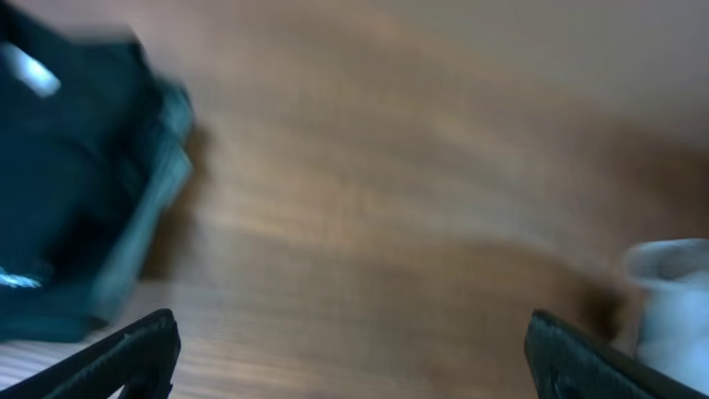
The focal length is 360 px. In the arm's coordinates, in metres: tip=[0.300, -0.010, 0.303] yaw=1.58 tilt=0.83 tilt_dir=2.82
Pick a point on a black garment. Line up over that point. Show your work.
Black garment: pixel (76, 200)
Where the gripper would land: (253, 320)
Error right in the picture: about -0.138 m
Error up in the picture: about 0.079 m
Picture right, in the arm's axes = (cos(yaw), sin(yaw)) = (cos(1.58), sin(1.58)) = (-0.009, 1.000)
Picture up, in the arm's axes = (-sin(yaw), cos(yaw)) = (-1.000, -0.009)
Move = error right * picture right + error up * picture up = -0.138 * (-0.009, 1.000) + 0.079 * (-1.000, -0.009) = (-0.078, -0.139) m
New position = tip + move = (0.300, -0.010) + (-0.078, -0.139) = (0.222, -0.149) m
Distance to move = sqrt((-0.078)^2 + (-0.139)^2) = 0.159 m
Lined up already (within 0.02 m)? 0.159 >= 0.02, so no
